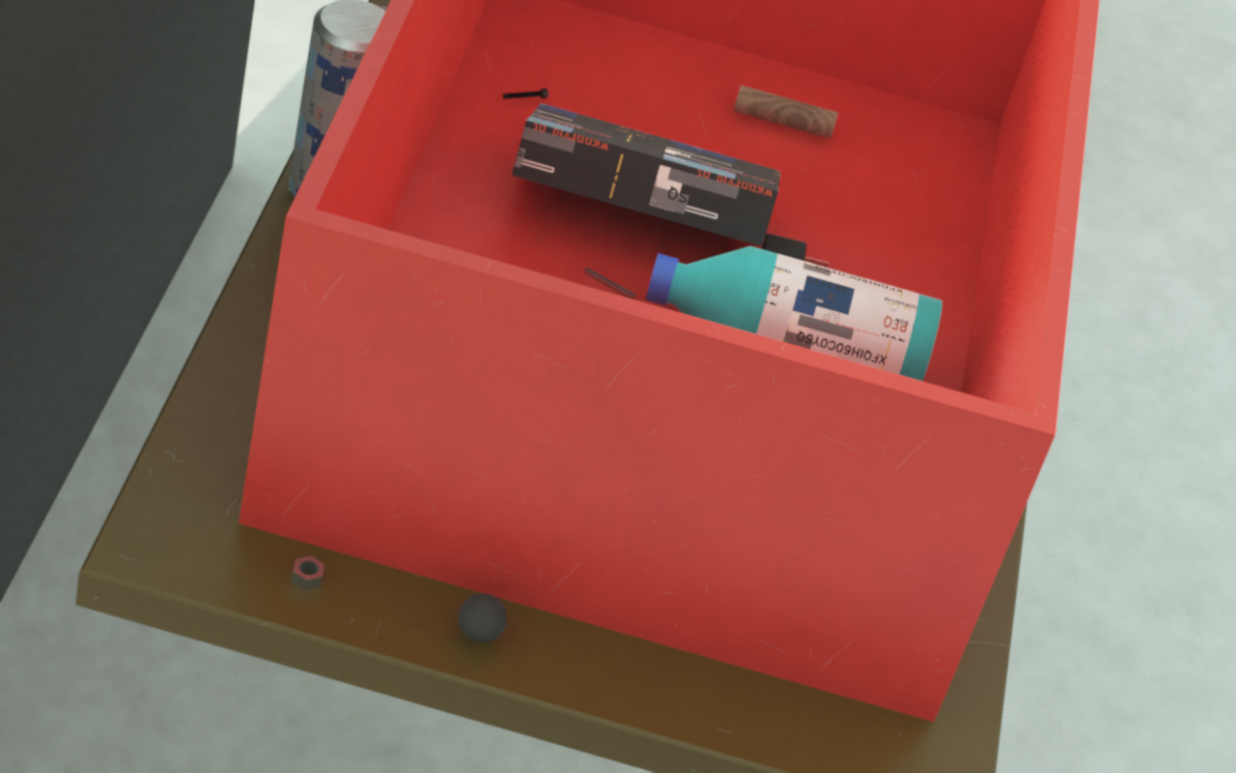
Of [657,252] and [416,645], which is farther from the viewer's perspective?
[657,252]

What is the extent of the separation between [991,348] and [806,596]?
24.4cm

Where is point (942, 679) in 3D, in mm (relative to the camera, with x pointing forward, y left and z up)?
(1473, -177, -159)

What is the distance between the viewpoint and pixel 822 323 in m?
1.64

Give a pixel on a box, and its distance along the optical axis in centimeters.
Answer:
[647, 173], 170.6 centimeters

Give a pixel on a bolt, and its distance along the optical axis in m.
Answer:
(540, 93), 1.846 m

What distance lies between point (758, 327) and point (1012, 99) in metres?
0.37

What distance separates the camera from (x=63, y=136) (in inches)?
80.96

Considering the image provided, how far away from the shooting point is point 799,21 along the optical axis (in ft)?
6.29

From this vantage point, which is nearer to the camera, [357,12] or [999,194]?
[357,12]

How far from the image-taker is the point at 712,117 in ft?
6.14

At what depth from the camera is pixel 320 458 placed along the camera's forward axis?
1457 millimetres

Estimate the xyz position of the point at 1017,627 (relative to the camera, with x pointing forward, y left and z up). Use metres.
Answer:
(2.527, -0.373, -0.225)

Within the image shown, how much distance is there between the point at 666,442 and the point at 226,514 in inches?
10.47

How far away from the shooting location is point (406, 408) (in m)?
1.42

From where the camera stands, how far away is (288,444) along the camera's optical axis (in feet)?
4.77

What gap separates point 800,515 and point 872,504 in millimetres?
40

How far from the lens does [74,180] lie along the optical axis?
6.998 ft

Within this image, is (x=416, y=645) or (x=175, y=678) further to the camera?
(x=175, y=678)
